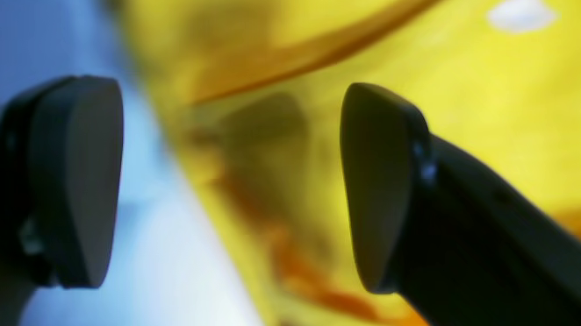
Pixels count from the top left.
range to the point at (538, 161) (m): 0.209
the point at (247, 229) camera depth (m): 0.183
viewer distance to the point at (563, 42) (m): 0.206
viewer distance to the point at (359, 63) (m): 0.177
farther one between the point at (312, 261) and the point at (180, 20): point at (312, 261)
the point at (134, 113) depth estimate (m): 0.165
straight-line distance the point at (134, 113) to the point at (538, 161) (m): 0.161
